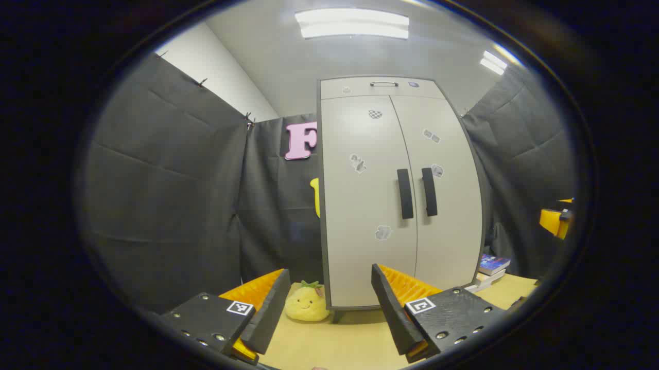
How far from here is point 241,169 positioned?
104.0 centimetres

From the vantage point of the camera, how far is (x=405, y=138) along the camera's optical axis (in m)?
0.481

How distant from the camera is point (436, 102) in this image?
1.620 ft

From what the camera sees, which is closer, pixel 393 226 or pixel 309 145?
pixel 393 226

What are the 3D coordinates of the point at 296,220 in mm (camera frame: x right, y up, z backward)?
(-200, -235, -983)

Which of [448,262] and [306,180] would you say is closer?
[448,262]

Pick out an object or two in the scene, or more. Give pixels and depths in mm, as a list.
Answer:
- pale grey double-door shoe cabinet [396, 195]: 450 mm
- yellow plush toy [307, 303]: 442 mm

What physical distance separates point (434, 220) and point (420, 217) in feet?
0.169

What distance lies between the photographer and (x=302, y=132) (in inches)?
42.37

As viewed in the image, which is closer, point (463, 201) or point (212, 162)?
point (463, 201)

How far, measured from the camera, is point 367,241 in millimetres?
435

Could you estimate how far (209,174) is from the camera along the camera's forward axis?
2.478ft

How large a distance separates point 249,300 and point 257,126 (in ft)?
4.202

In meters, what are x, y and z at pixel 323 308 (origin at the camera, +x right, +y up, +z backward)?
(-0.018, -0.482, -0.431)

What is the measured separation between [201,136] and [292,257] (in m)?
1.001

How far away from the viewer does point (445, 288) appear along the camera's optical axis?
14.44 inches

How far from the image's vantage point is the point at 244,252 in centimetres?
94.0

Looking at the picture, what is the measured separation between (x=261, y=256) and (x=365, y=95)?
1.171 meters
